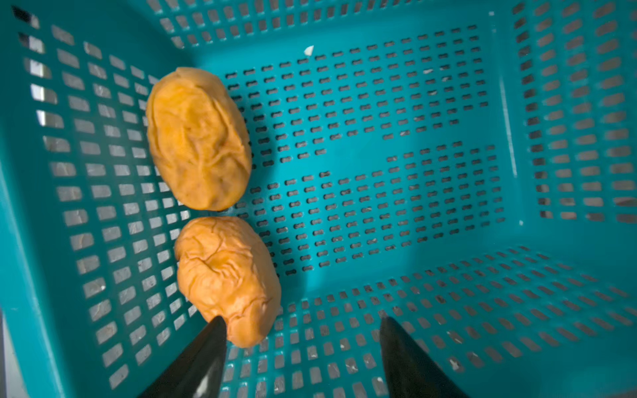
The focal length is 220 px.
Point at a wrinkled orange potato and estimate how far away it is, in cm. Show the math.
Pixel: (197, 133)
Endpoints: (155, 164), (241, 116)
Size in pixels = sqrt((241 - 155)^2 + (164 - 116)^2) = 98 px
Real size ≈ 6.4 cm
Distance = focal length * real size / size in pixels = 220 * 6.4 / 98 = 14.4 cm
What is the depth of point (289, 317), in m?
0.185
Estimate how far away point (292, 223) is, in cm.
19.4
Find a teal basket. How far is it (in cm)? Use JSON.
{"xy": [439, 202], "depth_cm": 20.0}
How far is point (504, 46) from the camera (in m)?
0.190
